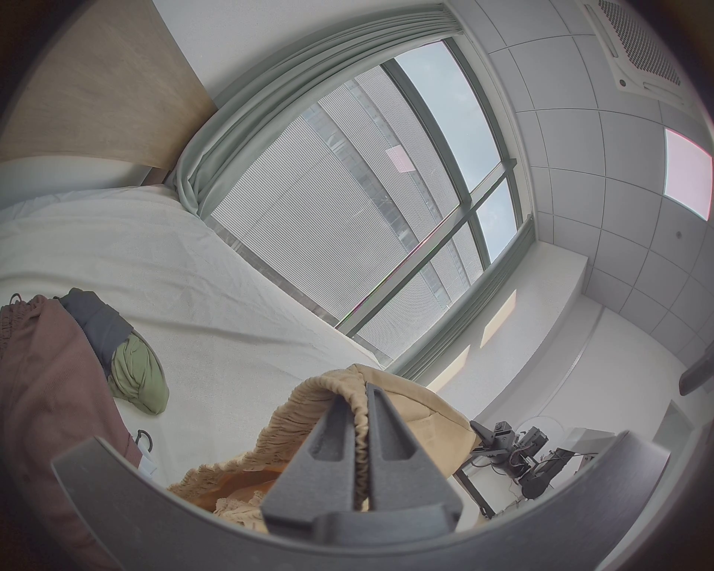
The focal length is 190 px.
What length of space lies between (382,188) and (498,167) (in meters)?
1.515

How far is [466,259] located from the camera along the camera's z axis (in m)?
1.846

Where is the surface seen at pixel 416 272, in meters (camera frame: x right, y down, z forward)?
(0.493, -0.109, 1.550)

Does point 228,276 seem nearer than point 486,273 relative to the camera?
Yes

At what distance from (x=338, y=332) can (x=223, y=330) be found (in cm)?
101.3

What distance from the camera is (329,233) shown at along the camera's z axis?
129.5 centimetres

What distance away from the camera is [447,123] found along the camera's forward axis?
4.068 feet

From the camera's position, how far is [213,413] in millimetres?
279

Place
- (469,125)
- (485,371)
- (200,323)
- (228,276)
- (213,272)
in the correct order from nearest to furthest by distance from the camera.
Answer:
(200,323) < (213,272) < (228,276) < (469,125) < (485,371)

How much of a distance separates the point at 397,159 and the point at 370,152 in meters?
0.230

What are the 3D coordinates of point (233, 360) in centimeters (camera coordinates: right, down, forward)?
(-32.5, 19.7, 43.5)

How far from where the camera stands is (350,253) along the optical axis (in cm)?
141.9

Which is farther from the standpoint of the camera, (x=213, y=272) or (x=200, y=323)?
(x=213, y=272)

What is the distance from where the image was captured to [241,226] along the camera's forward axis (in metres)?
1.043

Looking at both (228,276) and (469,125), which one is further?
(469,125)

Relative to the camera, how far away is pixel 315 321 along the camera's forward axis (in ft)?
4.026

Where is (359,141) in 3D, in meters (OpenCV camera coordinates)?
(0.017, -0.963, 1.102)

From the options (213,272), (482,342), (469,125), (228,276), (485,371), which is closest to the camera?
(213,272)

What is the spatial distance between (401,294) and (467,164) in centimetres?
139.8

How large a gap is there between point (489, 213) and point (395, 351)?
180.3 cm

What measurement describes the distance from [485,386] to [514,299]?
1065mm

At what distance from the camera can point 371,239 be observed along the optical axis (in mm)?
1443

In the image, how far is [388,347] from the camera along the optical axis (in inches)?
71.38
